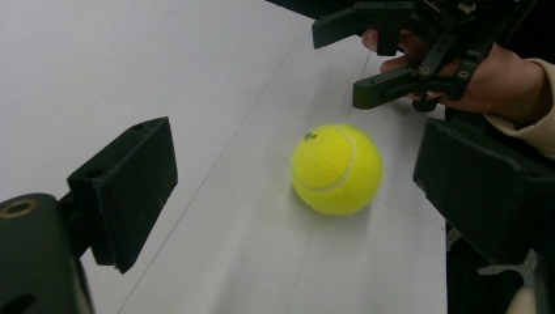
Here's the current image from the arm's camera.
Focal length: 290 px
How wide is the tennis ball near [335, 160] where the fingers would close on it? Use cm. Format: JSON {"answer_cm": 6.1}
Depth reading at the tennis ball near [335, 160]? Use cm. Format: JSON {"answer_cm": 18.5}
